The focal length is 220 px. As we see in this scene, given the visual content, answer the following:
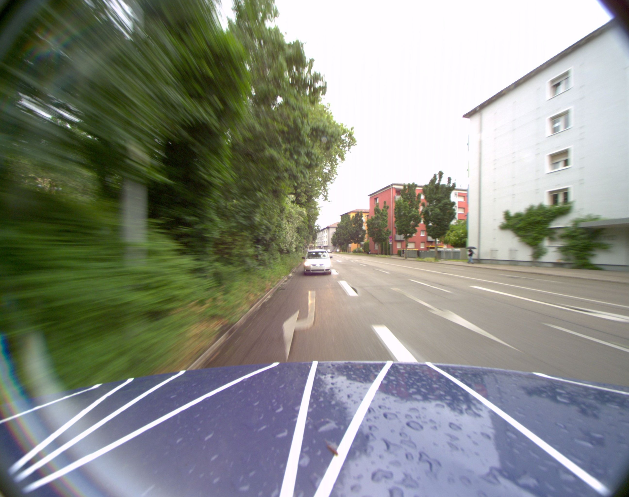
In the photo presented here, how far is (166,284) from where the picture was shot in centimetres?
272

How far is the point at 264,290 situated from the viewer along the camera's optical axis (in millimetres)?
7691

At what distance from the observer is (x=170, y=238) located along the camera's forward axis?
4.58 metres

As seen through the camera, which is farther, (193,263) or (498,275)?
(498,275)

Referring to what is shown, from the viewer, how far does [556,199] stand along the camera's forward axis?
1826 centimetres

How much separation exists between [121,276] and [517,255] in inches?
989

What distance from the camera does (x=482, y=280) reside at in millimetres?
10769

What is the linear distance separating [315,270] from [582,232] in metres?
17.7

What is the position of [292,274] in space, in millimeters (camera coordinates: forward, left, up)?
(14856, 1572, -1574)

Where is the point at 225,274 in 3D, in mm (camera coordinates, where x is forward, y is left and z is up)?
(5323, 2187, -575)

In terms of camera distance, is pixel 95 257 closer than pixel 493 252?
Yes

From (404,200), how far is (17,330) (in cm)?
3522

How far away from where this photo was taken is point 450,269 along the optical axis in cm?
1599

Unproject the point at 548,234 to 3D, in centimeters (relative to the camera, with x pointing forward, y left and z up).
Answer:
(1665, -1756, 121)

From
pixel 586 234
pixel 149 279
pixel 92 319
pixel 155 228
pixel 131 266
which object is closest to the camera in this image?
pixel 92 319

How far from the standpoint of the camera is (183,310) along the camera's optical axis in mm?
2993

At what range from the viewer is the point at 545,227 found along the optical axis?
16581 mm

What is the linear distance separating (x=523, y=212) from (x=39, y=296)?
25589mm

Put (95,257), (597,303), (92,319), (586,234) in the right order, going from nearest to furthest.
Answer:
(92,319), (95,257), (597,303), (586,234)

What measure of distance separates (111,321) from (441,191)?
28.9 meters

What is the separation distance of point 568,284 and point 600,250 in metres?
8.12

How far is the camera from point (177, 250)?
4.35m
